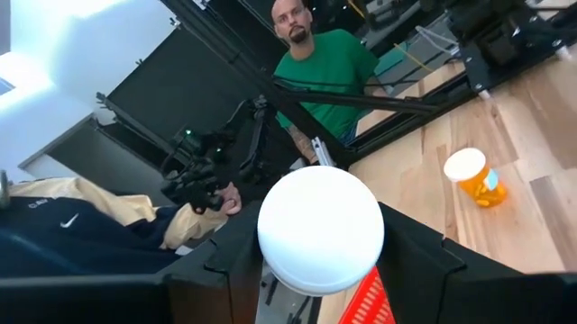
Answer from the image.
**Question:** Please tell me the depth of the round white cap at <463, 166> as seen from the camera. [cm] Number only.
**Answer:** 34.0

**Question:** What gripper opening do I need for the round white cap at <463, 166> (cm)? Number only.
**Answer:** 4.6

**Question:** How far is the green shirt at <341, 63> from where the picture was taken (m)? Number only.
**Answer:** 1.339

